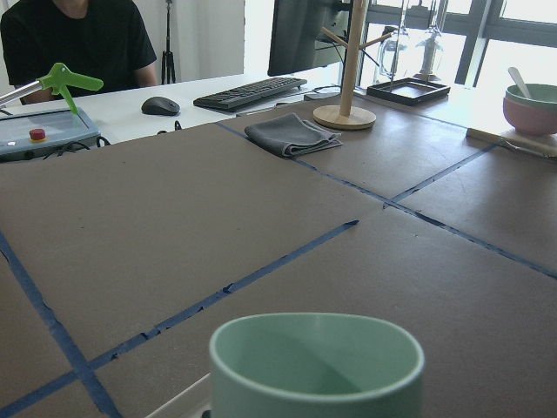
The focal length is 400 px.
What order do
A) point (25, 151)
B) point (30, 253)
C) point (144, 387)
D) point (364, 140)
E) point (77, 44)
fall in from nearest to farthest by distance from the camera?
point (144, 387) → point (30, 253) → point (364, 140) → point (25, 151) → point (77, 44)

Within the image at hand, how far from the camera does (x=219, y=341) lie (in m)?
0.147

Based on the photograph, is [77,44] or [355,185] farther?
[77,44]

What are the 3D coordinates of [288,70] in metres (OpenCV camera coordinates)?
(0.024, -0.359, 1.036)

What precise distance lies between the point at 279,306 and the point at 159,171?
318 mm

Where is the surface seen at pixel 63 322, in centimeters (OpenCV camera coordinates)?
(-17.4, 9.0, 32.7)

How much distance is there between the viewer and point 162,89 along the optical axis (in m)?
1.357

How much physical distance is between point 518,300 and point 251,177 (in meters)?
0.357

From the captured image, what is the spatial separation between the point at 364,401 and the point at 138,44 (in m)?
1.496

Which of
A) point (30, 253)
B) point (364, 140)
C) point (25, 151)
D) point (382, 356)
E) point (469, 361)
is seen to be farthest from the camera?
point (25, 151)

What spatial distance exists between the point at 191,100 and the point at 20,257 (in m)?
0.939

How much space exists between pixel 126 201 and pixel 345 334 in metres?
0.406

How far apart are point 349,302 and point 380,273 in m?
0.058

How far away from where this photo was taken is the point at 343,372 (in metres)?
0.161

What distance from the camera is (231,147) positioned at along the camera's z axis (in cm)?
67.2

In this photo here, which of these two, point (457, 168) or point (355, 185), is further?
point (457, 168)

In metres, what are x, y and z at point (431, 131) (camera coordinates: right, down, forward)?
(0.300, -0.158, 0.797)

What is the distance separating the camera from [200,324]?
0.332 m

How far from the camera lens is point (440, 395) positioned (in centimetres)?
28.3

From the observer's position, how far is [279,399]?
4.50 inches

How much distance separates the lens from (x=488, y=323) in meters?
0.346

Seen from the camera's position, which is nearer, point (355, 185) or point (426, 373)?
point (426, 373)

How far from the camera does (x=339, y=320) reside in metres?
0.164
